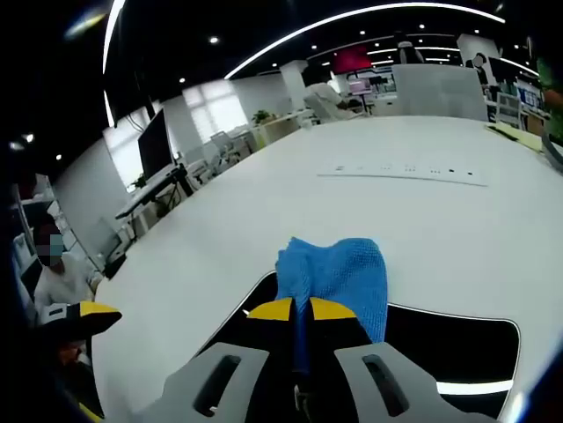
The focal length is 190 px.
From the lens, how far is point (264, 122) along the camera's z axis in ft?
11.252

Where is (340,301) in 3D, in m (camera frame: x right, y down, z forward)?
(0.031, 0.056, 0.109)

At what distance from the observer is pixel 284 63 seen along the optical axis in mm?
4243

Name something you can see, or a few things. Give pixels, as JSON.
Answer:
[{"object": "mirror", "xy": [440, 352]}]

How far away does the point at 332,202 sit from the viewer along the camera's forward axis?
0.247 metres

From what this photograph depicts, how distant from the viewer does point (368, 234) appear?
0.580ft

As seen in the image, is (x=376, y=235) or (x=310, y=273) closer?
(x=310, y=273)

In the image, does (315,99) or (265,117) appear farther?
(265,117)

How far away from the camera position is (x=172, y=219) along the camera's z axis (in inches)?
17.29

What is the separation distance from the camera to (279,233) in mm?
229

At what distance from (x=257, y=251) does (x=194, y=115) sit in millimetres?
4731

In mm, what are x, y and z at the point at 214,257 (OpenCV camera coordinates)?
(-107, 56, 231)

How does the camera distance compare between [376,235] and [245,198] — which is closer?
[376,235]

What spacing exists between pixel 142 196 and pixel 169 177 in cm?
11.7

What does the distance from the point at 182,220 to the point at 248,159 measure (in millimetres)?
387

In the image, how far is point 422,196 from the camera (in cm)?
19.0

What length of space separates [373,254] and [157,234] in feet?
1.638

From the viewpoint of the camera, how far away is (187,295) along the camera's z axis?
18.4cm
